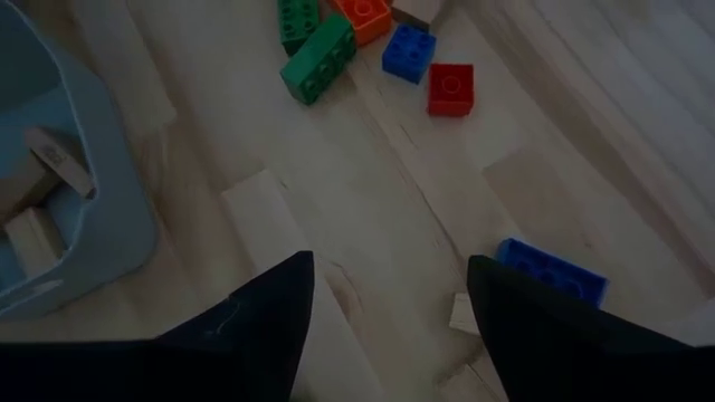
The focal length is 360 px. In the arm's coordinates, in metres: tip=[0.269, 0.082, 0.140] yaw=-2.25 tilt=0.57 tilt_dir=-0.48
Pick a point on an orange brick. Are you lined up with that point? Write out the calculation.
Orange brick: pixel (375, 20)
Going straight down, the gripper lands at: (402, 270)
Gap right in the image ≈ -0.017 m
Gap up in the image ≈ 0.190 m
Image right, in the arm's axes = (cos(yaw), sin(yaw)) = (cos(-2.25), sin(-2.25)) = (-0.628, -0.778)
Image up, in the arm's axes = (-sin(yaw), cos(yaw)) = (0.778, -0.628)
Move = gap right × image right + gap up × image up = -0.017 × (-0.628, -0.778) + 0.190 × (0.778, -0.628) = (0.158, -0.106) m
Target = tip + move = (0.269, 0.082) + (0.158, -0.106) = (0.427, -0.024) m
Distance to move = √(0.158² + (-0.106)²) = 0.190 m
Lined up (within 0.02 m)? 0.190 ≥ 0.02, so no
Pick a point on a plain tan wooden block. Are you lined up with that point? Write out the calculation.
Plain tan wooden block: pixel (56, 154)
Going straight down, the gripper lands at: (402, 270)
Gap right in the image ≈ -0.238 m
Gap up in the image ≈ 0.078 m
Image right, in the arm's axes = (cos(yaw), sin(yaw)) = (cos(-2.25), sin(-2.25)) = (-0.628, -0.778)
Image up, in the arm's axes = (-sin(yaw), cos(yaw)) = (0.778, -0.628)
Move = gap right × image right + gap up × image up = -0.238 × (-0.628, -0.778) + 0.078 × (0.778, -0.628) = (0.210, 0.136) m
Target = tip + move = (0.269, 0.082) + (0.210, 0.136) = (0.479, 0.218) m
Distance to move = √(0.210² + 0.136²) = 0.250 m
Lined up (within 0.02 m)? 0.250 ≥ 0.02, so no
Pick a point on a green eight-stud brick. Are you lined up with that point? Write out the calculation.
Green eight-stud brick: pixel (314, 67)
Going straight down, the gripper lands at: (402, 270)
Gap right in the image ≈ -0.060 m
Gap up in the image ≈ 0.144 m
Image right, in the arm's axes = (cos(yaw), sin(yaw)) = (cos(-2.25), sin(-2.25)) = (-0.628, -0.778)
Image up, in the arm's axes = (-sin(yaw), cos(yaw)) = (0.778, -0.628)
Move = gap right × image right + gap up × image up = -0.060 × (-0.628, -0.778) + 0.144 × (0.778, -0.628) = (0.150, -0.044) m
Target = tip + move = (0.269, 0.082) + (0.150, -0.044) = (0.419, 0.038) m
Distance to move = √(0.150² + (-0.044)²) = 0.156 m
Lined up (within 0.02 m)? 0.156 ≥ 0.02, so no
